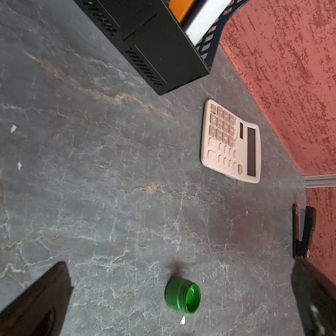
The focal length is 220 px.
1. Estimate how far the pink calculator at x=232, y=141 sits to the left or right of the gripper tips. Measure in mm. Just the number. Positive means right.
96
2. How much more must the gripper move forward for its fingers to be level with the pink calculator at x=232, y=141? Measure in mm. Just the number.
315
